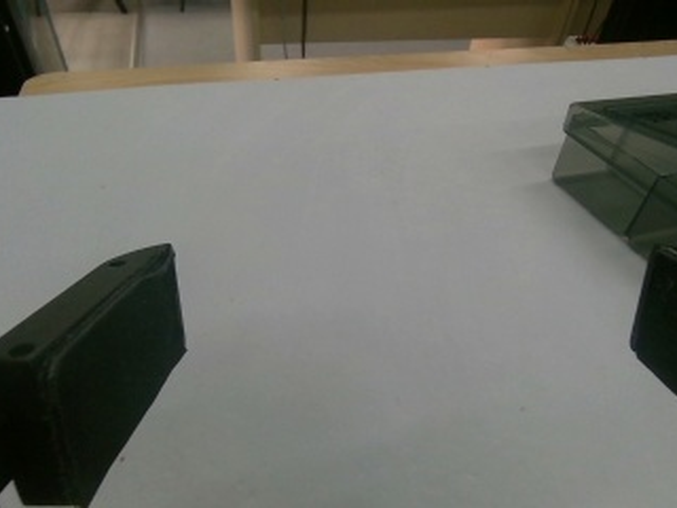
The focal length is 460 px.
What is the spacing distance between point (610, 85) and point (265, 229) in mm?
371

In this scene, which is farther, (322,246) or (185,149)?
(185,149)

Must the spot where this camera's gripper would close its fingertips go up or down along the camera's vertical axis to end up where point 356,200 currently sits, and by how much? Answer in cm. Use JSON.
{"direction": "up", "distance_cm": 3.2}

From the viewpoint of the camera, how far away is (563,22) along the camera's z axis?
1632 mm

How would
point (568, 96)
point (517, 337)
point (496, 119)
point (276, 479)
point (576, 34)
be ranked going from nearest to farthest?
point (276, 479)
point (517, 337)
point (496, 119)
point (568, 96)
point (576, 34)

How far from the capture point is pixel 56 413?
0.192ft

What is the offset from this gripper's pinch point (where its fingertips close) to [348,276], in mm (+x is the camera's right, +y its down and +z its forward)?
(-10, 8, 103)

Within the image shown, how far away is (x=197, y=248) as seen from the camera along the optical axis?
0.22 meters

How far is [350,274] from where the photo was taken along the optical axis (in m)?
0.21

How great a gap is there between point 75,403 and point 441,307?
161 millimetres

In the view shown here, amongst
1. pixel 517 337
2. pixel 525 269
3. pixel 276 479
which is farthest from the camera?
pixel 525 269

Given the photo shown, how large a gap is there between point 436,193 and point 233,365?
154 mm

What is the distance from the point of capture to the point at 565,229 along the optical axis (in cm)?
24.6

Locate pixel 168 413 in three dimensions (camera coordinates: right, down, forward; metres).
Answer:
(-0.059, 0.056, 0.162)

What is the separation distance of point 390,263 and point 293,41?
1485 mm

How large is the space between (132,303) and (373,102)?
0.31 meters

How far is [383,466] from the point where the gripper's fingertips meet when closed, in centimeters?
7.8

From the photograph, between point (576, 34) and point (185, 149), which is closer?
point (185, 149)

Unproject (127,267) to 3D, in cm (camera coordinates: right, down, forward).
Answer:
(-3.6, 0.2, 8.1)

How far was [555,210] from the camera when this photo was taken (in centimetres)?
26.0

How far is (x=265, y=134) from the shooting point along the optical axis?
1.016 feet

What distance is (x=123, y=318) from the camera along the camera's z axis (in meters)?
0.07

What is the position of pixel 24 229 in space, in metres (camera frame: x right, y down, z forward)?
(-0.154, -0.012, 0.231)

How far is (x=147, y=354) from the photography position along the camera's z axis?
0.259 feet

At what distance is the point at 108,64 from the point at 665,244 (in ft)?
8.10

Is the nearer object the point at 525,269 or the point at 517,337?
the point at 517,337

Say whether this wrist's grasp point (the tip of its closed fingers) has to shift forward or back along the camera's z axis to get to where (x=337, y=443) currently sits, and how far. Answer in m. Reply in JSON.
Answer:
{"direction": "forward", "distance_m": 0.044}
